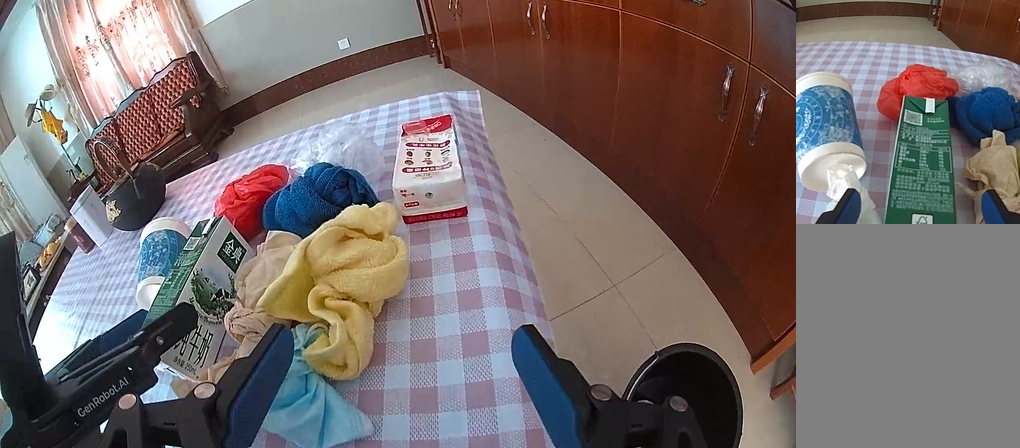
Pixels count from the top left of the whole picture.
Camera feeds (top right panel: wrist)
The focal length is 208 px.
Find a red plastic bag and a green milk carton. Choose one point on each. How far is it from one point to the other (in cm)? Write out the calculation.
Red plastic bag: pixel (915, 88), depth ≈ 19.9 cm
Green milk carton: pixel (921, 178), depth ≈ 11.9 cm
Difference in the image plane ≈ 7.2 cm
Depth difference = 19.9 - 11.9 = 8.0 cm
Distance = √(difference in the image plane² + depth difference²) = √(7.2² + 8.0²) = 10.8 cm
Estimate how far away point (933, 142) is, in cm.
14.2
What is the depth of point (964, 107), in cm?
21.1
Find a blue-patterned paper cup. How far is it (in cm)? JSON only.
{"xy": [823, 127], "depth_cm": 13.4}
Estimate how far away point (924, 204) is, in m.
0.11
